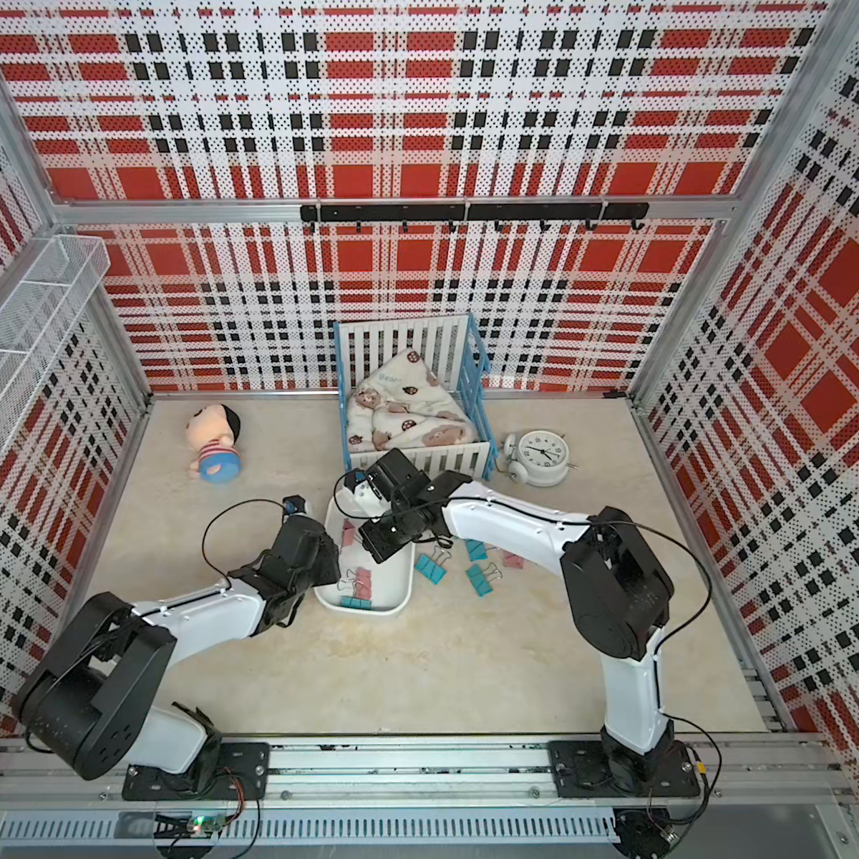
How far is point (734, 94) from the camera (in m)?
0.799
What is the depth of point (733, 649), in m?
0.880
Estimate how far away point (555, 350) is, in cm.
121.0
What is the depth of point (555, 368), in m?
1.239
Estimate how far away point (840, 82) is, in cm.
74.4
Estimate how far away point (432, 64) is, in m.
0.763
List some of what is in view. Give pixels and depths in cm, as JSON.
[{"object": "black hook rail", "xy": [593, 215], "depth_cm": 90.3}, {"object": "white alarm clock", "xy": [535, 457], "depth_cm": 106.9}, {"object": "printed white blanket", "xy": [402, 406], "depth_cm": 118.5}, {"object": "aluminium base rail", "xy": [327, 794], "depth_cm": 74.2}]
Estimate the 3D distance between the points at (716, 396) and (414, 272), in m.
0.632
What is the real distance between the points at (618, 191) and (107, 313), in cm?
100.4
